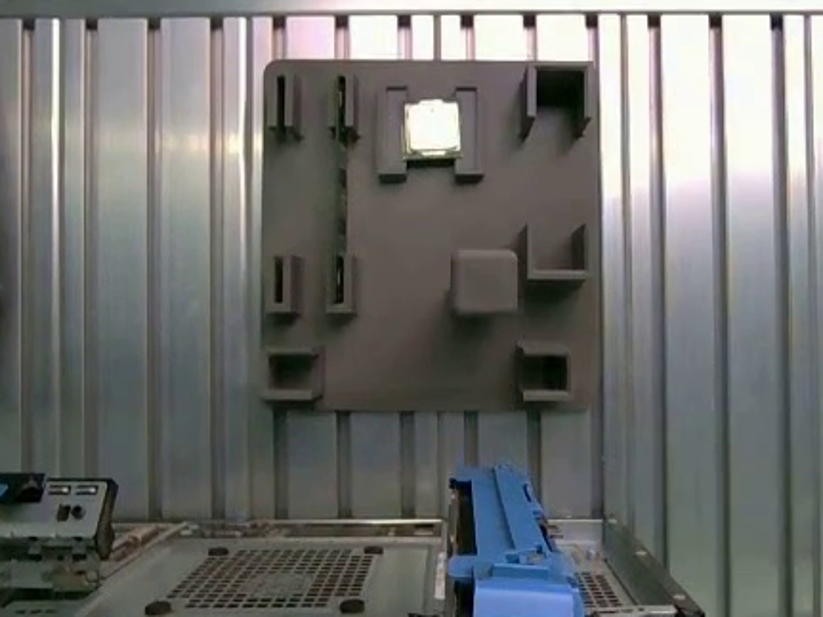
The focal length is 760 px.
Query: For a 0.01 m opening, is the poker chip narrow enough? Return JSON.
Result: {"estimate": null}
